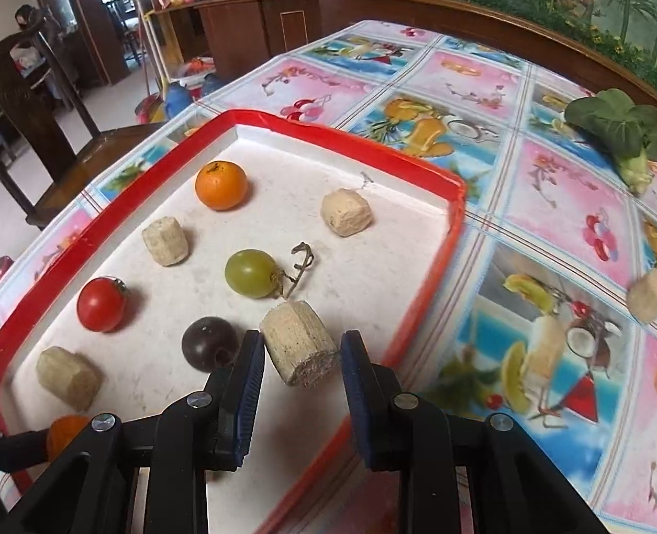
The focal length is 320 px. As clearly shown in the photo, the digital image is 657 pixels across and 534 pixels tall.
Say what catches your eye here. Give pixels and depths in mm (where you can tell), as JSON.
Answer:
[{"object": "leafy green vegetable", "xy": [621, 126]}, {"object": "loose beige chunk", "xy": [649, 295]}, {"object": "wooden chair", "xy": [39, 131], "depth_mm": 561}, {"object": "beige cut chunk", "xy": [298, 349], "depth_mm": 110}]

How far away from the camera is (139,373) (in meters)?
0.144

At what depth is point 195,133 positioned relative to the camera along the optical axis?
0.713 ft

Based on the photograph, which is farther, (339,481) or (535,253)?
(535,253)

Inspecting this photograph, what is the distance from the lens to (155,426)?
6.8cm

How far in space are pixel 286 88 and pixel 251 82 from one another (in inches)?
1.64

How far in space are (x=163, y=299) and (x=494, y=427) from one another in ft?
0.571

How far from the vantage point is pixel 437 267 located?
141mm

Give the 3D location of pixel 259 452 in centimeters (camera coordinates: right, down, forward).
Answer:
(-2.9, 8.3, 12.4)

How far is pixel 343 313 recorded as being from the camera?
162mm

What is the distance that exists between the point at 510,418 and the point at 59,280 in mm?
247

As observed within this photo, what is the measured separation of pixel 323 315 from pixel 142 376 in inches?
4.03

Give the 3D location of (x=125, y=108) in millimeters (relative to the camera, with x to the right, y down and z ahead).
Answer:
(-1592, -1270, 1962)

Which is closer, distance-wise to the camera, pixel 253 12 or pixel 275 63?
pixel 275 63

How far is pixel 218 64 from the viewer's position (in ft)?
4.356

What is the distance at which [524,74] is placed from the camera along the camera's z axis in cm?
31.0

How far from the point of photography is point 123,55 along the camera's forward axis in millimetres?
2399

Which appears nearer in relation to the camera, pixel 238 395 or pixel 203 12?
pixel 238 395
